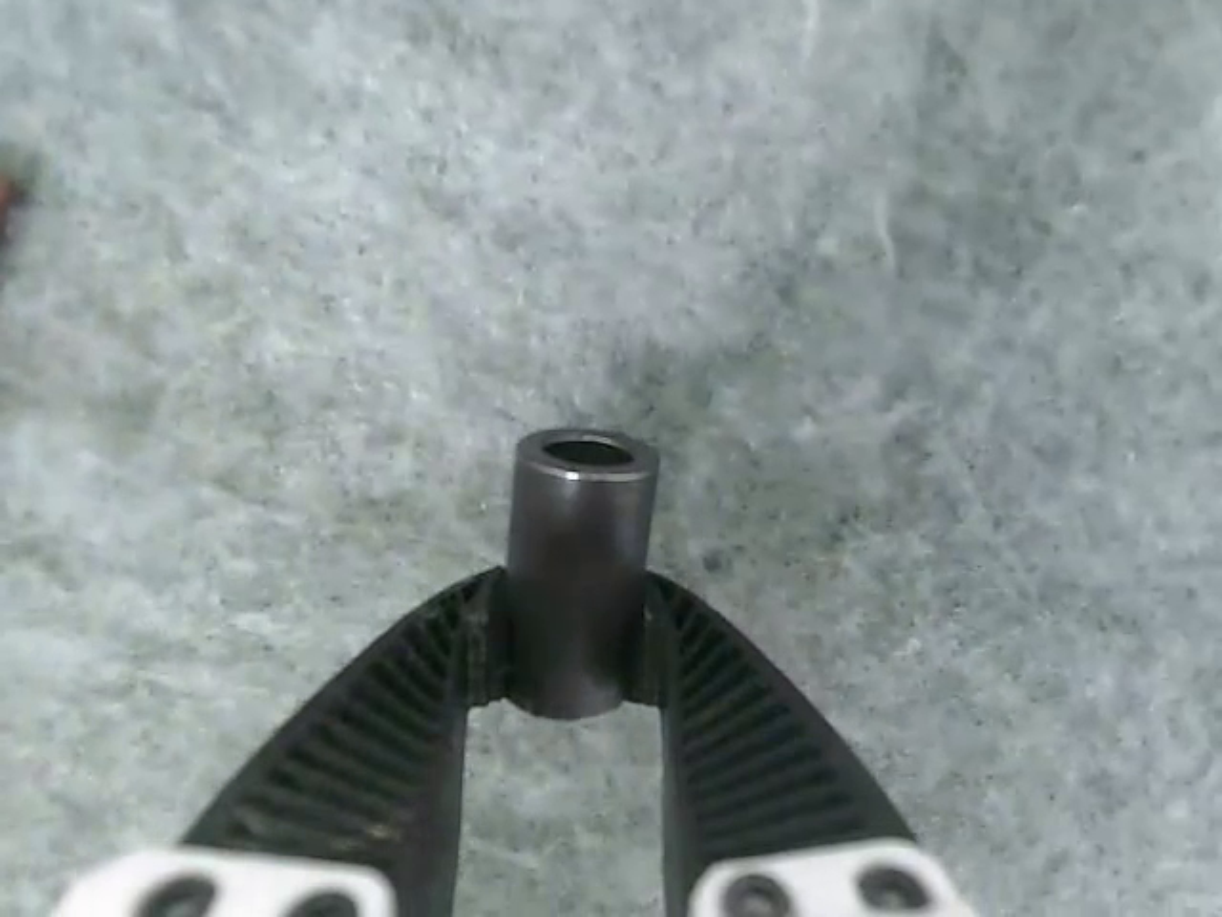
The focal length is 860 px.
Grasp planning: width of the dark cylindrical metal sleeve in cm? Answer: roughly 1.9 centimetres
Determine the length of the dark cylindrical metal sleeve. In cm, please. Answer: roughly 4.0 centimetres
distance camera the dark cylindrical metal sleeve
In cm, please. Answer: roughly 10.9 centimetres
